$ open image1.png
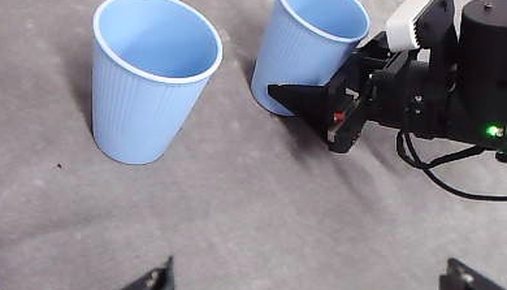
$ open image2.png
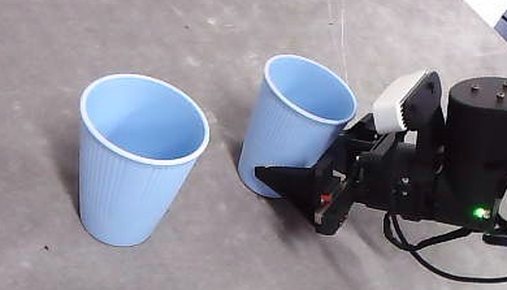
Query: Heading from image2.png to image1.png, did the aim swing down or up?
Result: Down.
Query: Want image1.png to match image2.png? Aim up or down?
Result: Up.
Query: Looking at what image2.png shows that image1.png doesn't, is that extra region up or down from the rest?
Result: Up.
